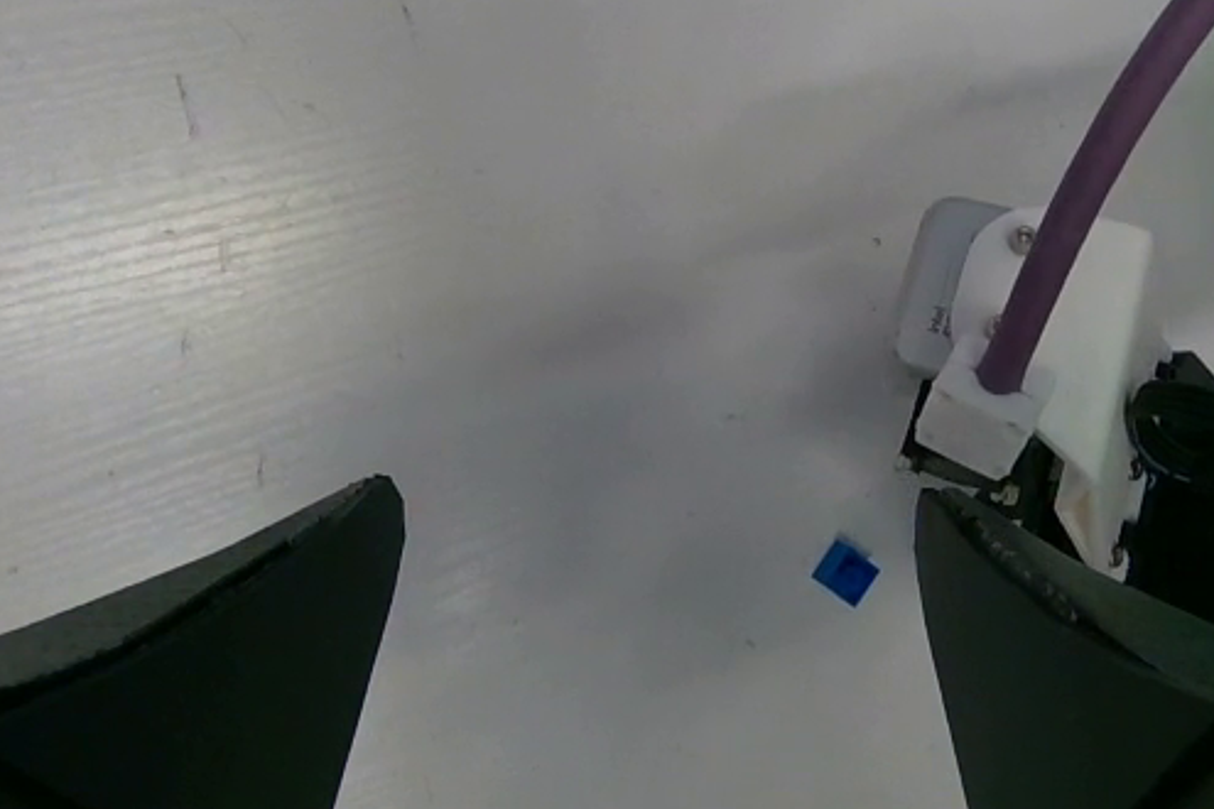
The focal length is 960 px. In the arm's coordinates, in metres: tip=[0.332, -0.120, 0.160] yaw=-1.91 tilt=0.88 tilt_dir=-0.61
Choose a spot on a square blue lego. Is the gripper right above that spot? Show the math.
Square blue lego: pixel (847, 569)
Going straight down, the gripper lands at: (522, 420)
Offset right in the picture: about 0.109 m
Offset up in the picture: about -0.052 m
Picture right, in the arm's axes = (cos(yaw), sin(yaw)) = (cos(-1.91), sin(-1.91)) = (-0.333, -0.943)
Picture up, in the arm's axes = (-sin(yaw), cos(yaw)) = (0.943, -0.333)
Move = offset right * picture right + offset up * picture up = 0.109 * (-0.333, -0.943) + (-0.052) * (0.943, -0.333) = (-0.085, -0.085) m
Target = tip + move = (0.332, -0.120) + (-0.085, -0.085) = (0.247, -0.205) m
Length of the move = sqrt((-0.085)^2 + (-0.085)^2) = 0.120 m
Lined up (within 0.02 m)? 0.120 >= 0.02, so no
